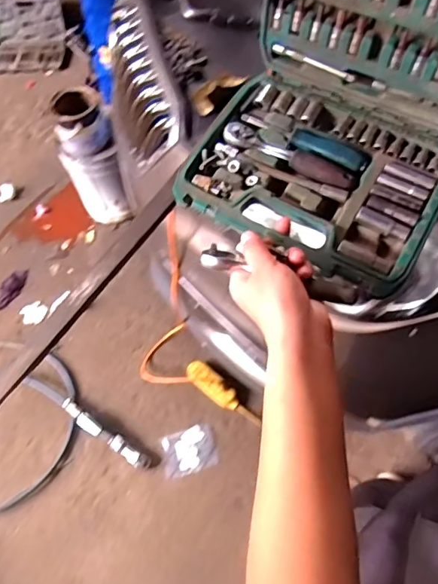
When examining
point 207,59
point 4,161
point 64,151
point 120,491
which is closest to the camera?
point 207,59

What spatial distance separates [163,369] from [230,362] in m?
0.452

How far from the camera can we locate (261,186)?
1.665ft

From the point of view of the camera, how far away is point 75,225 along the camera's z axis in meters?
1.819

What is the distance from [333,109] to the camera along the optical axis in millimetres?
539

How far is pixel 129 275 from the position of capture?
1.648 m

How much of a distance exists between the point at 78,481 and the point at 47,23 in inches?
78.98

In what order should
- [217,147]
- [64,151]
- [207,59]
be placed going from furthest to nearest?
[64,151] → [207,59] → [217,147]

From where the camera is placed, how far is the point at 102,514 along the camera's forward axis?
1362 millimetres

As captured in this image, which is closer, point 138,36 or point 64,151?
point 138,36

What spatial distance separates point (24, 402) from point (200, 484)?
58.8 centimetres

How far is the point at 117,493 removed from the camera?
1384mm

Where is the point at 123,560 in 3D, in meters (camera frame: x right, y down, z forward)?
(-0.255, 0.710, 1.311)

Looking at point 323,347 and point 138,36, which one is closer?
point 323,347

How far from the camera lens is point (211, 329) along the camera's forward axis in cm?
111.0

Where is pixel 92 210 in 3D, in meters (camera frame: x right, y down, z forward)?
(-0.470, -0.301, 1.804)

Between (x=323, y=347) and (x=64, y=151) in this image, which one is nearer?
(x=323, y=347)

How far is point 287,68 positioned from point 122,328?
1179mm

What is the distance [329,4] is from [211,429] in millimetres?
1204

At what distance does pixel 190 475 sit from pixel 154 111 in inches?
39.14

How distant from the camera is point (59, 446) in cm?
148.1

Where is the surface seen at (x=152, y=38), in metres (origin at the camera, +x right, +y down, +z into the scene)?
(-0.127, -0.484, 0.923)

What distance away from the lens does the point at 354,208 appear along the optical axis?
0.483 metres
